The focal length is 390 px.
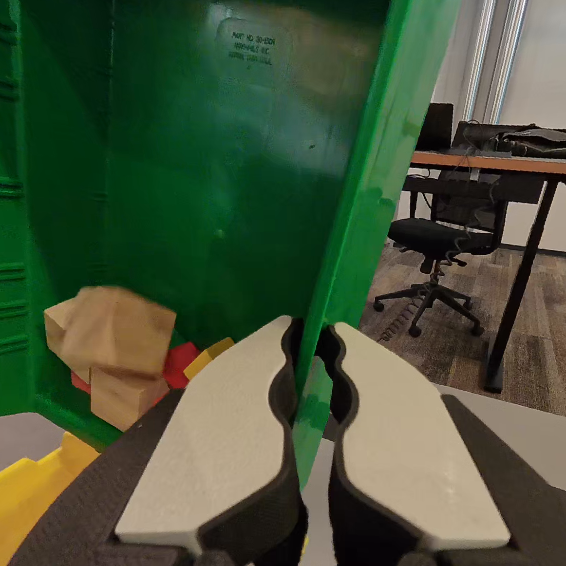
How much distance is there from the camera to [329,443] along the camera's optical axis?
428 millimetres

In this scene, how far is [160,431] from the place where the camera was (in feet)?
0.261

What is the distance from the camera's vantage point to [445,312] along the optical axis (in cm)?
251.5

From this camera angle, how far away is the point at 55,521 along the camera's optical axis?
6.1 centimetres

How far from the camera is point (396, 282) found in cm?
309.0

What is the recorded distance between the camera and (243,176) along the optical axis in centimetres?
21.1

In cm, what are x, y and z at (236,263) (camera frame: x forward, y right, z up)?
(21.5, -2.3, 0.7)

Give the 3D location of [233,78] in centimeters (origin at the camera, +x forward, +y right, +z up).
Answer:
(21.1, -2.2, 9.3)

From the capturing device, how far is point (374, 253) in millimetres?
156

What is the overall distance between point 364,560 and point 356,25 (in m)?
0.196

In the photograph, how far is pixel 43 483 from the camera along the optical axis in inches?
11.47

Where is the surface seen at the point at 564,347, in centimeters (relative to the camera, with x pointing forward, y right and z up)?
(207.0, 160.6, -37.8)

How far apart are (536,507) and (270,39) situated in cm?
20.8

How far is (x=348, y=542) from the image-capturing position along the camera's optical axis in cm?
6.8
